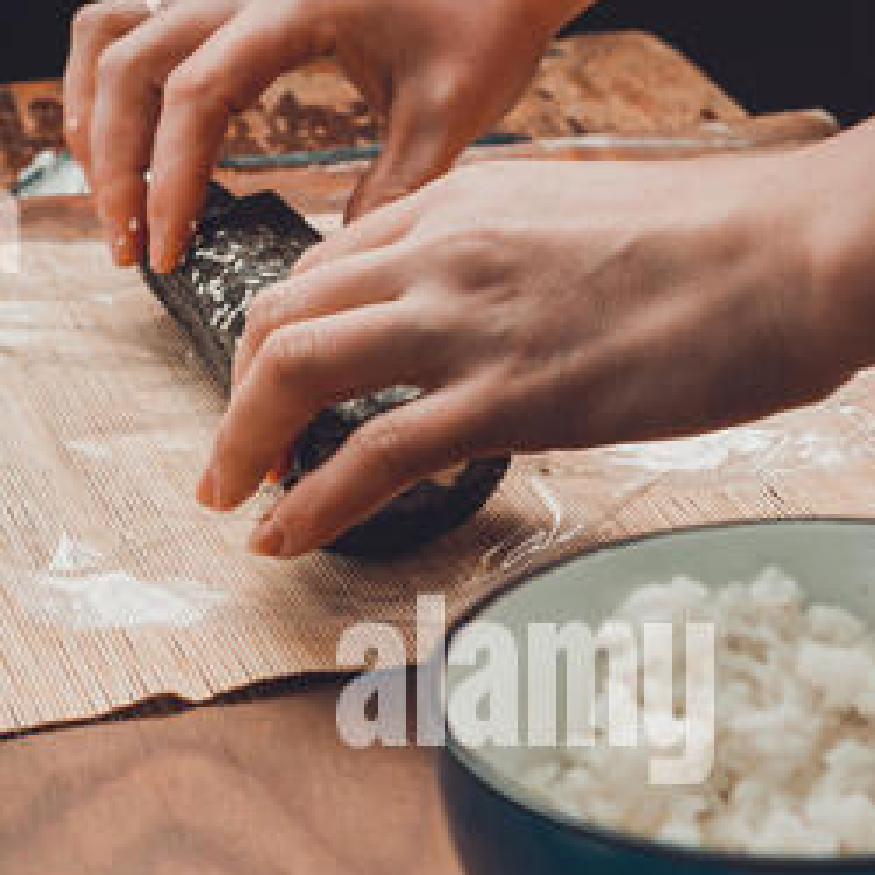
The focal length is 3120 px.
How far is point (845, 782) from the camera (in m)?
0.569
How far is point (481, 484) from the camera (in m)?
0.772
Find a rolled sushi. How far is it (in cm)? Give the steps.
Location: (218, 327)
Opposite edges: (197, 225), (435, 537)
Span in the image = √((435 - 197)² + (537 - 225)²) = 392 px
Actual span ≈ 10.5 cm
Distance from the camera = focal length · actual span / span in the image = 3120 · 10.5 / 392 = 83.6 cm
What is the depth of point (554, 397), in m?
0.691
